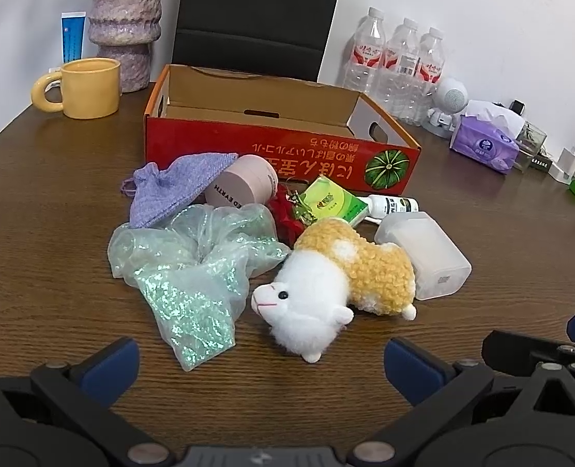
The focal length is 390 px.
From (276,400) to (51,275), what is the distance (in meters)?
0.213

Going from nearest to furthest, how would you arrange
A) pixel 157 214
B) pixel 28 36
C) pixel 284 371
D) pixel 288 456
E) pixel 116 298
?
1. pixel 288 456
2. pixel 284 371
3. pixel 116 298
4. pixel 157 214
5. pixel 28 36

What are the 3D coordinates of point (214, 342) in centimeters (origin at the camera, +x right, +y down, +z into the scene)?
(-4.6, 7.0, 23.9)

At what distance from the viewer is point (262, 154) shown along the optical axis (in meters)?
0.412

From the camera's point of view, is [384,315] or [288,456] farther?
[384,315]

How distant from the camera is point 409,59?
2.302ft

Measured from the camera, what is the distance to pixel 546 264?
346mm

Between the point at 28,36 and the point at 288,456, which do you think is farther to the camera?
the point at 28,36

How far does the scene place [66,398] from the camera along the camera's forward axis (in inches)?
2.74

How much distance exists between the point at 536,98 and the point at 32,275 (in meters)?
1.115

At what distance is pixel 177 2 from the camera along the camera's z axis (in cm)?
59.9

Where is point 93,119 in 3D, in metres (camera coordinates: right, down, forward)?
(-0.293, -0.178, 0.521)

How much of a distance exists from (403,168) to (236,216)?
249 millimetres

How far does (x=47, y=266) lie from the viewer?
0.288 m

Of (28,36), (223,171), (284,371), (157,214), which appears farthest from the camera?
(28,36)

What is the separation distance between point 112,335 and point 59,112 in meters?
0.494

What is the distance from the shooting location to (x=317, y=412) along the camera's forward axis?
0.217m

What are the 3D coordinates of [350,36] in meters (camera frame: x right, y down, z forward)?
(0.131, -0.394, 0.699)

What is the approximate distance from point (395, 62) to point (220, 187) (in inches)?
21.55

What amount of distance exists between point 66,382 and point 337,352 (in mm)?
203

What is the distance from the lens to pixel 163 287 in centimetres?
24.2

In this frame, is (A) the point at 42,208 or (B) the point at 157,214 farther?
(A) the point at 42,208

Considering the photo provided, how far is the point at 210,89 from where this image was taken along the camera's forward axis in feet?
1.848
